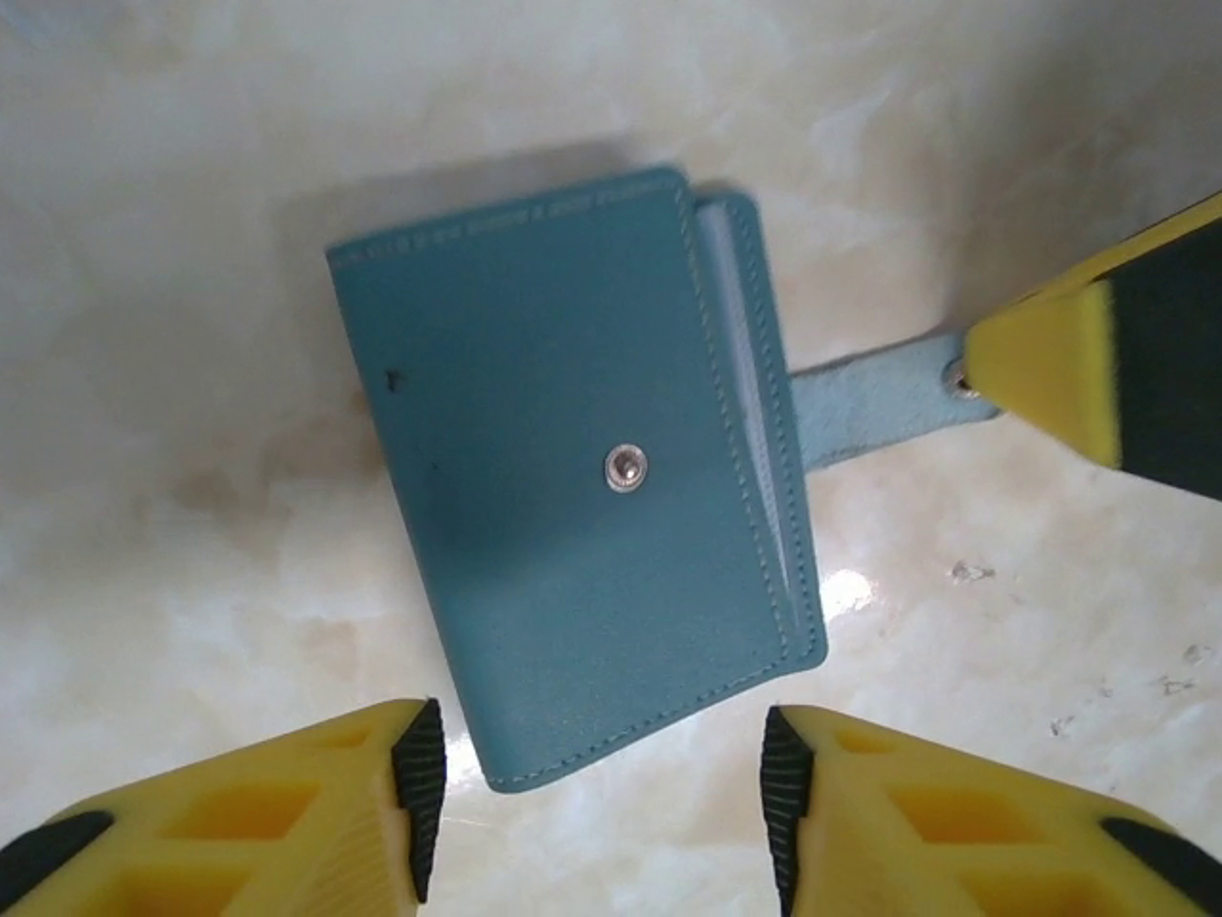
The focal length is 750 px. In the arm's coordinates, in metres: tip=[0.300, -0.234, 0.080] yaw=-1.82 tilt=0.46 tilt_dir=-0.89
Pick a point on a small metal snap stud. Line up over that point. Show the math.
Small metal snap stud: pixel (625, 467)
Where the gripper would land: (534, 630)
Gap right in the picture ≈ 0.017 m
Gap up in the picture ≈ 0.029 m
Picture right, in the arm's axes = (cos(yaw), sin(yaw)) = (cos(-1.82), sin(-1.82)) = (-0.247, -0.969)
Picture up, in the arm's axes = (-sin(yaw), cos(yaw)) = (0.969, -0.247)
Move = gap right × picture right + gap up × picture up = 0.017 × (-0.247, -0.969) + 0.029 × (0.969, -0.247) = (0.024, -0.024) m
New position = tip + move = (0.300, -0.234) + (0.024, -0.024) = (0.324, -0.258) m
Distance to move = √(0.024² + (-0.024)²) = 0.034 m
Already lined up (within 0.02 m)? 0.034 ≥ 0.02, so no
